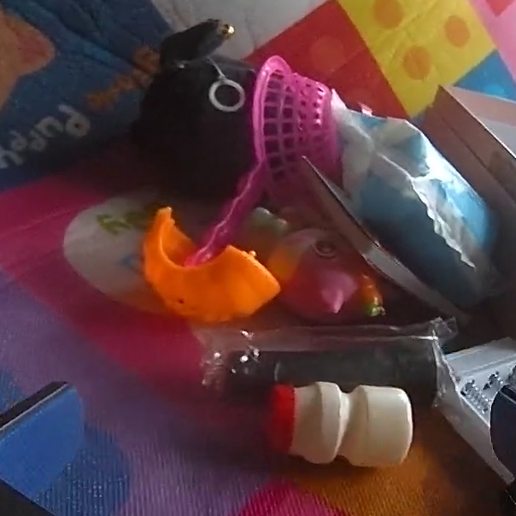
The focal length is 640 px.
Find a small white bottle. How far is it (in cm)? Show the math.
Pixel: (318, 424)
Endpoints: (270, 419), (412, 428)
Size in the image = √((412 − 270)² + (428 − 419)²) = 142 px
Real size ≈ 4.5 cm
Distance = focal length × real size / size in the image = 640 × 4.5 / 142 = 20.3 cm
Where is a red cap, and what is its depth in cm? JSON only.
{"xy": [284, 396], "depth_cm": 19.7}
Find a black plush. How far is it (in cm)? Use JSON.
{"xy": [204, 146], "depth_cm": 31.9}
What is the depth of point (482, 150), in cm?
33.5
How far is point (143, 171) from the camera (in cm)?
33.7
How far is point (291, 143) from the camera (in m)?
0.319
